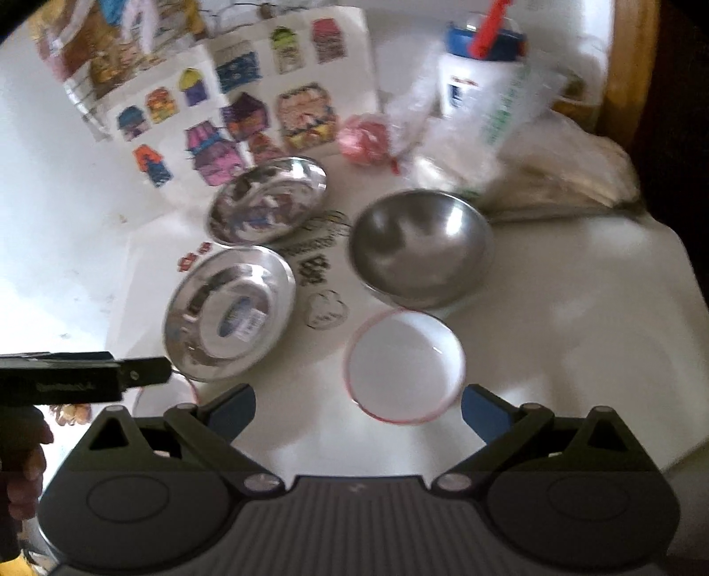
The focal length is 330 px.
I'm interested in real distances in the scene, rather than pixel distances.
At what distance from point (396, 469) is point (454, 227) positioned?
0.209m

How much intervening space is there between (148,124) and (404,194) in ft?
1.184

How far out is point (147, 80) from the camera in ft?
0.903

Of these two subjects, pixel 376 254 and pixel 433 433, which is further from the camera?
pixel 376 254

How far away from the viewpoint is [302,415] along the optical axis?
0.261 meters

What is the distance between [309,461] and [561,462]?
222mm

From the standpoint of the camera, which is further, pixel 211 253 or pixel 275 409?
pixel 211 253

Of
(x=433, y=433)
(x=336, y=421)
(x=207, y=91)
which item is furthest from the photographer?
(x=207, y=91)

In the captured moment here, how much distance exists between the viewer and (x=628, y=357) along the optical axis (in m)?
0.219

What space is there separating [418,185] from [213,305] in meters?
0.256

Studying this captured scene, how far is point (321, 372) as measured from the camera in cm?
27.7

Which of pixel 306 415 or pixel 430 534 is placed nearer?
pixel 430 534

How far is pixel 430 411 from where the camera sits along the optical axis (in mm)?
215

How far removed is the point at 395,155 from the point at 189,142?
28.4cm

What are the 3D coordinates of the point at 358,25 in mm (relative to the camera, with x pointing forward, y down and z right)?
(281, -331, -1)

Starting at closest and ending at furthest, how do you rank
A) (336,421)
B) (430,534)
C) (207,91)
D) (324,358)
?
1. (430,534)
2. (336,421)
3. (324,358)
4. (207,91)

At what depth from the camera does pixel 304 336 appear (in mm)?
299

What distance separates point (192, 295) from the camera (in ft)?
1.093

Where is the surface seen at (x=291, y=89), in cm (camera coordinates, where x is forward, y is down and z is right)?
(34.7, -27.8, -8.7)

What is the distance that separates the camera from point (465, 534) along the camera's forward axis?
4.1cm

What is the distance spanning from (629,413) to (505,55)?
375mm

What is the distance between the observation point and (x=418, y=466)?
223mm

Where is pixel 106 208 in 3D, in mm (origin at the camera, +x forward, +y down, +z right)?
(417, -166, -430)
